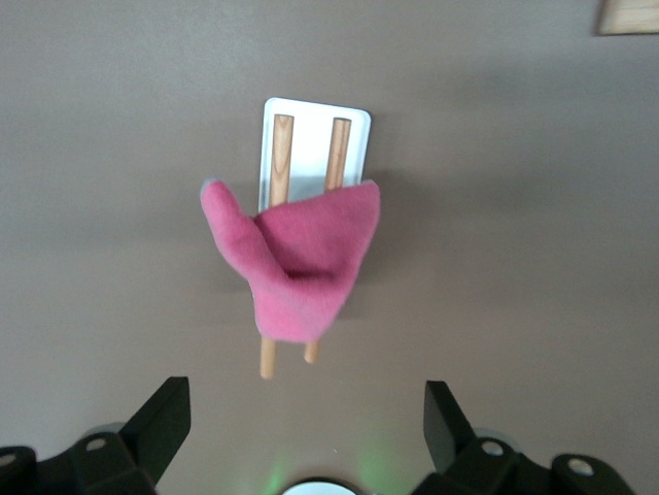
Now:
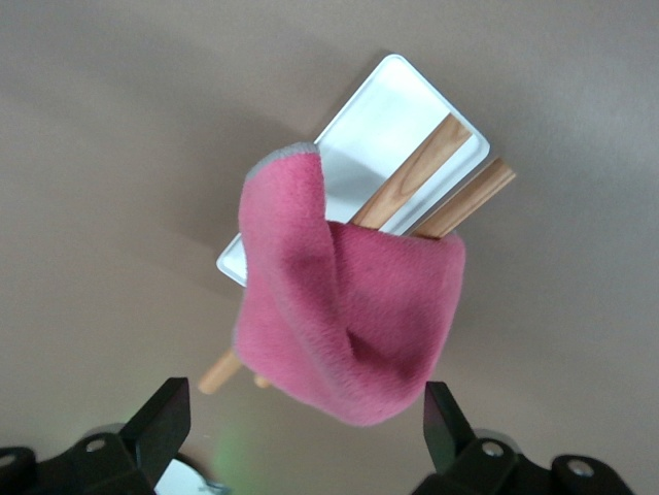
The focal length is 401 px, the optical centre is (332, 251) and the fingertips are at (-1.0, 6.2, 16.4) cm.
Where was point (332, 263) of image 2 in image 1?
[257, 234]
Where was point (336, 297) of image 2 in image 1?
[267, 251]
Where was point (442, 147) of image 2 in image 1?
[281, 135]
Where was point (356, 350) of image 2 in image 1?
[292, 275]
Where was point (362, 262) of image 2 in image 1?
[281, 225]
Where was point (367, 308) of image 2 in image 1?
[299, 251]
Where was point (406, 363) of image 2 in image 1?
[335, 270]
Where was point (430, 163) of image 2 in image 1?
[278, 146]
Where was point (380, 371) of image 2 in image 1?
[312, 279]
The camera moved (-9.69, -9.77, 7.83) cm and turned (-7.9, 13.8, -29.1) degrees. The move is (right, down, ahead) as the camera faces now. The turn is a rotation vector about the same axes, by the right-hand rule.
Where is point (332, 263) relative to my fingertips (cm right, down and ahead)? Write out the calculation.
Same point in image 1: (257, 234)
Lens distortion: small
Without the rotation = (257, 234) rotated by (7.9, -13.8, 29.1) degrees = (186, 113)
Shift in y = 113 - 263 = -150 px
Pixels from centre = 113 - 251 = -138 px
Depth = (focal length * move down - pixels from centre * move ahead) / shift = (401 * (-9.77) - (-138) * 7.83) / (-150) = (-3917.77 - (-1080.54)) / (-150) = -2837.23 / (-150) = 18.9 cm
Right of the camera = (x - centre x) * depth / focal length = (332 - 332) * 18.9 / 401 = 0.0 cm
Down from the camera = (y - centre y) * depth / focal length = (263 - 251) * 18.9 / 401 = 0.6 cm
From the fingertips = (right, down, depth) - fingertips = (0.0, 0.6, 18.9) - (-1.0, 6.2, 16.4) = (1.0, -5.6, 2.5) cm
Would closing now pinch that exact spot? no
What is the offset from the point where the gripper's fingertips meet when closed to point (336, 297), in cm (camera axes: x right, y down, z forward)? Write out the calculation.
Same point in image 1: (267, 251)
Lens distortion: small
Without the rotation = (267, 251) rotated by (7.9, -13.8, 29.1) degrees = (188, 136)
Shift in y = 136 - 297 = -161 px
Pixels from centre = 136 - 251 = -115 px
Depth = (focal length * move down - pixels from centre * move ahead) / shift = (401 * (-9.77) - (-115) * 7.83) / (-161) = (-3917.77 - (-900.45)) / (-161) = -3017.32 / (-161) = 18.7 cm
Right of the camera = (x - centre x) * depth / focal length = (336 - 332) * 18.7 / 401 = 0.2 cm
Down from the camera = (y - centre y) * depth / focal length = (297 - 251) * 18.7 / 401 = 2.1 cm
From the fingertips = (right, down, depth) - fingertips = (0.2, 2.1, 18.7) - (-1.0, 6.2, 16.4) = (1.2, -4.1, 2.3) cm
Would closing now pinch that exact spot? no
